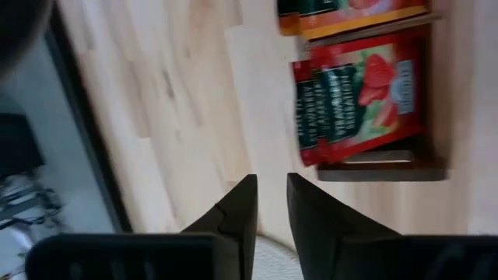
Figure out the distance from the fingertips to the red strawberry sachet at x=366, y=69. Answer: 8.8 cm.
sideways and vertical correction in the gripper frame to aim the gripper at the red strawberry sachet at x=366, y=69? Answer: Right by 5.5 cm; up by 4.6 cm.
